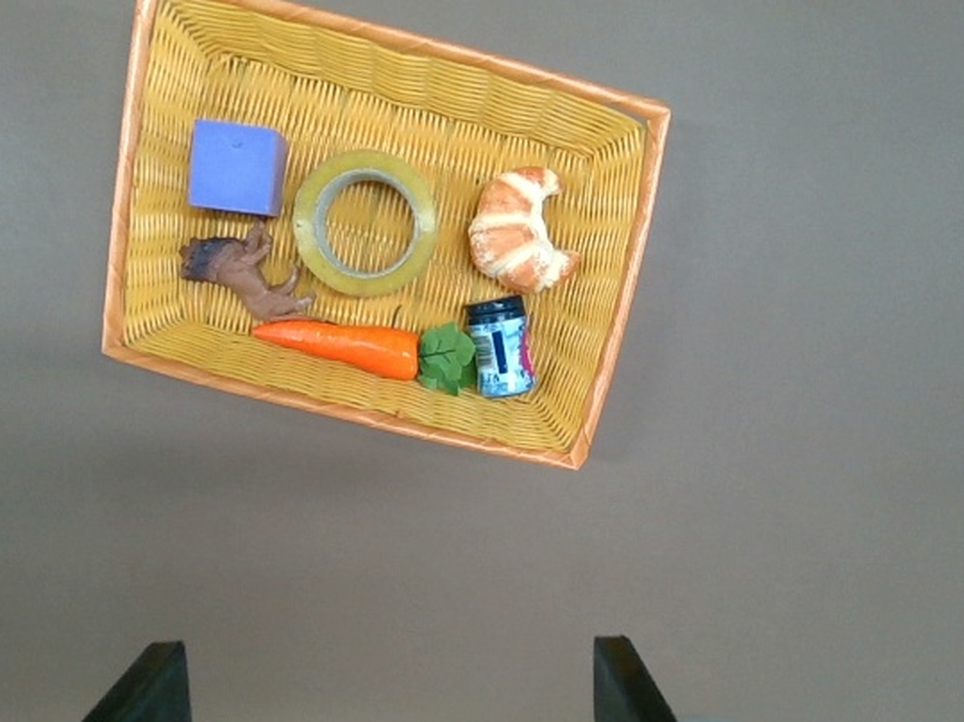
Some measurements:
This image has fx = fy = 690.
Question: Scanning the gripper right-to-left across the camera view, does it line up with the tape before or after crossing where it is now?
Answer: after

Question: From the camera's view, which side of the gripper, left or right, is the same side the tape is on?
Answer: left

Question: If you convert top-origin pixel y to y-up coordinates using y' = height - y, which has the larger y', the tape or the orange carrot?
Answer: the tape

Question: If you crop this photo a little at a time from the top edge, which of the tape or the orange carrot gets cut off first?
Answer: the tape

